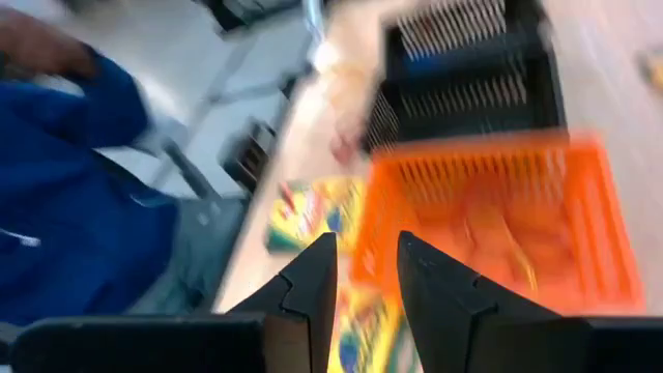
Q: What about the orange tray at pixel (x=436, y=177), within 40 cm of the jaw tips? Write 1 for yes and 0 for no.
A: 1
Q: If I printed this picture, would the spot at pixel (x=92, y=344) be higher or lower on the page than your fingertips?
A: lower
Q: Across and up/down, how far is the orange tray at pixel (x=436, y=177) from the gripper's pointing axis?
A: right: 7.3 cm, down: 3.2 cm
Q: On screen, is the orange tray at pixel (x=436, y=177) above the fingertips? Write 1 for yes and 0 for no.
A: 1
